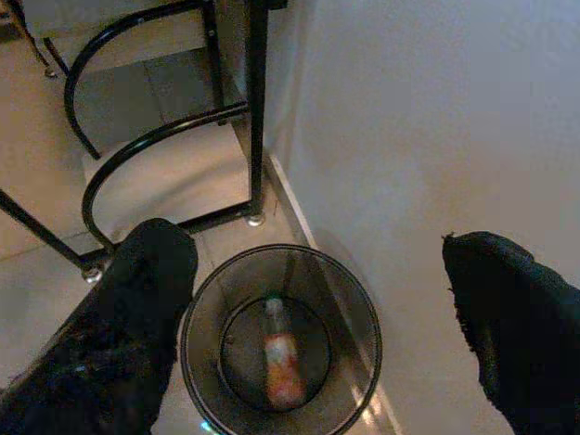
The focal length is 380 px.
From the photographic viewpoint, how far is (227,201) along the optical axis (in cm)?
83.3

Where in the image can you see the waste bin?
[353, 312]

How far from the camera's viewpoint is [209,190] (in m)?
0.840

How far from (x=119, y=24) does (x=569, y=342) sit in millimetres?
631

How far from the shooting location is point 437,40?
0.250 m

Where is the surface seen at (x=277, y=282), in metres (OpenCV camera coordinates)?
(-0.021, 0.118, 0.683)

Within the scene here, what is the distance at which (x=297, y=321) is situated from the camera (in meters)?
0.720

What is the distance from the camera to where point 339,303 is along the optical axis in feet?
2.078

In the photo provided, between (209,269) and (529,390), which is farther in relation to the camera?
(209,269)

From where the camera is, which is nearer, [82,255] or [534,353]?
[534,353]

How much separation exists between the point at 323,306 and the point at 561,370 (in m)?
0.654

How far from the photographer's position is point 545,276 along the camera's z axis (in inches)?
2.74

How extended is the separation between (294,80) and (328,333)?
0.449 metres

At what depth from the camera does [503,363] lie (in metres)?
0.076

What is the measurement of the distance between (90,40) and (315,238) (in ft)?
1.524

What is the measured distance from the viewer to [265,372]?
2.236 feet

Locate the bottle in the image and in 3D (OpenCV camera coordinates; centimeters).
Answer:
(281, 360), at (-1.4, 25.1, 66.3)

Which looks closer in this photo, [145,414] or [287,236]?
[145,414]

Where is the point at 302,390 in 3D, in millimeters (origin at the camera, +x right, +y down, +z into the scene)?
(22, 298, 652)
